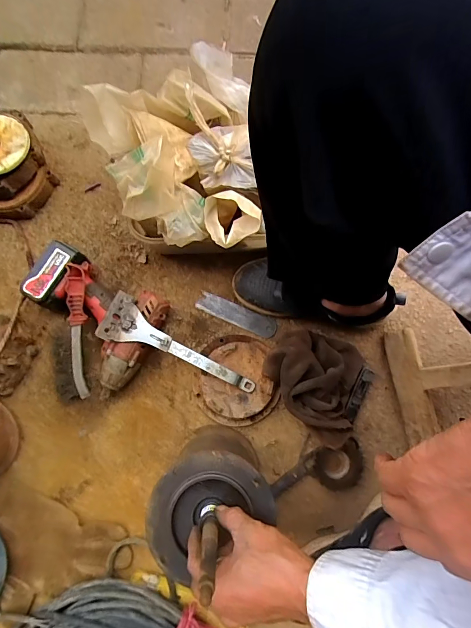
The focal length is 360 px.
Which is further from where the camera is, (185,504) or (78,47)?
(78,47)

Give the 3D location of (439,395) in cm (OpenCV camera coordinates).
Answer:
(36.1, 14.5, 63.7)

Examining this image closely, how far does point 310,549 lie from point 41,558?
1.410 feet

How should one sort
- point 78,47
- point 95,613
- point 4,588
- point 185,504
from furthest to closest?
point 78,47
point 4,588
point 95,613
point 185,504

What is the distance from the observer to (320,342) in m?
0.605

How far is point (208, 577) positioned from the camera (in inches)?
11.38

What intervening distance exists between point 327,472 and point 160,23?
968mm

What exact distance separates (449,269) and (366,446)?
0.472 m

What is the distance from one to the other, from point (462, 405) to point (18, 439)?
0.761 metres

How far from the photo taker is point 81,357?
60.5 centimetres

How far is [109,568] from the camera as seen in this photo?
56.1 cm

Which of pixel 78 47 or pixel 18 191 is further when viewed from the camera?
pixel 78 47

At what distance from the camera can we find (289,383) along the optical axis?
1.897 ft

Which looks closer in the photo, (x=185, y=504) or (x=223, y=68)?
(x=185, y=504)

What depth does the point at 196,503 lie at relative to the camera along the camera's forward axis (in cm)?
42.2

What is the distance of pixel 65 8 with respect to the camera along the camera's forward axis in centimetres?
78.3

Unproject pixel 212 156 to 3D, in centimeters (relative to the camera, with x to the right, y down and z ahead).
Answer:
(-3.3, -23.2, 52.9)

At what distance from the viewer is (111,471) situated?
1.979 feet

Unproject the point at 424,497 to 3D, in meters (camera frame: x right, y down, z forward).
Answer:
(0.112, 0.109, 0.213)

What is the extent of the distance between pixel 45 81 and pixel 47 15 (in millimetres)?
166

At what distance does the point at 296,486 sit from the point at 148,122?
62.7 centimetres

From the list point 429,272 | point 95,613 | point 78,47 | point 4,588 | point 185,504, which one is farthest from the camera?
point 78,47

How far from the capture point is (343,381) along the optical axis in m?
0.595
